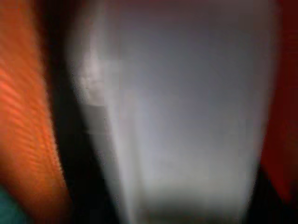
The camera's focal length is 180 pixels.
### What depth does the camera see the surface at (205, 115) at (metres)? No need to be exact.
0.07m

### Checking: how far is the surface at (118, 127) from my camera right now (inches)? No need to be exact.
3in

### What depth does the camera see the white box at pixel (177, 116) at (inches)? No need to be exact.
3in

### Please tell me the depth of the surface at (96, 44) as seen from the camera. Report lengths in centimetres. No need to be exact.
8cm

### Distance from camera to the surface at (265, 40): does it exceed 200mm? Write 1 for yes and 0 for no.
0

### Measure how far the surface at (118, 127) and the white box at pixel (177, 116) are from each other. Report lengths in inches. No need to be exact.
1in

